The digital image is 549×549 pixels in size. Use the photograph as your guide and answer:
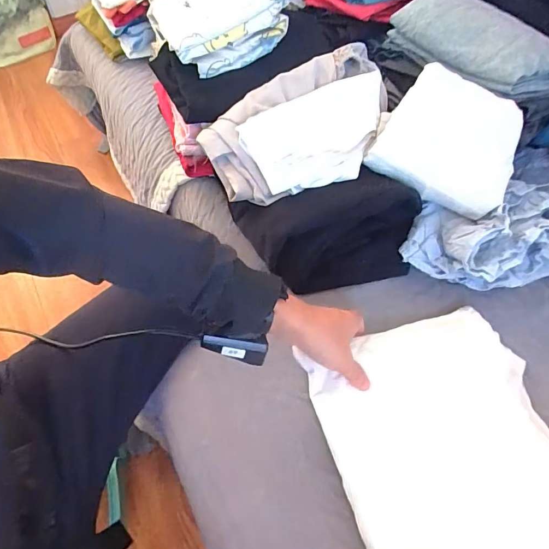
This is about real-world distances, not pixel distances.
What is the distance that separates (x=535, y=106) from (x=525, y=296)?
25.5 cm

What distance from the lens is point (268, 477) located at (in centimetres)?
46.0

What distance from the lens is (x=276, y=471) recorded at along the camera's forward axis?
461 millimetres

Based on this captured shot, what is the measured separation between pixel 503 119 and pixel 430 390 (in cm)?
35.4

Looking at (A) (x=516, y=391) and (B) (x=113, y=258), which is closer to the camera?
(B) (x=113, y=258)

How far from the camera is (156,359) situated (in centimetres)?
54.2

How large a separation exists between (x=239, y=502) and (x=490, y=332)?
0.356 meters

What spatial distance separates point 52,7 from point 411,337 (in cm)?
189.8

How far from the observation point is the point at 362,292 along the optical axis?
563 millimetres

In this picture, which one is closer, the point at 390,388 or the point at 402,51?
the point at 390,388

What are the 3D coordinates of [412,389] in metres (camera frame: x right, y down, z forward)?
(0.152, 0.126, 0.499)

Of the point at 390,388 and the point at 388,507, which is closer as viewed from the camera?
the point at 388,507

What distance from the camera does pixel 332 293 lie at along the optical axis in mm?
559

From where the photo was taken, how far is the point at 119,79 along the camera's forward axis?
783mm

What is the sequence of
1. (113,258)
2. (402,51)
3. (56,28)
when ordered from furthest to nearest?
(56,28)
(402,51)
(113,258)

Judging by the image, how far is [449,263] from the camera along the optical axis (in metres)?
0.541

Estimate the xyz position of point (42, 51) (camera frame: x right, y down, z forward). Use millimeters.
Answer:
(-980, -942, 1442)

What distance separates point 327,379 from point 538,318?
296mm

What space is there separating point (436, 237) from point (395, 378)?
0.192 metres

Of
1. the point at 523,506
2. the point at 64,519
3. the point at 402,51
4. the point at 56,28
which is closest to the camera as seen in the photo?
the point at 64,519

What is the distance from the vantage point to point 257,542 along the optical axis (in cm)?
44.4

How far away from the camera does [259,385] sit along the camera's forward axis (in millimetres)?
502

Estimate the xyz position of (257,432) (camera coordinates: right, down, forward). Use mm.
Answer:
(-24, 174, 475)
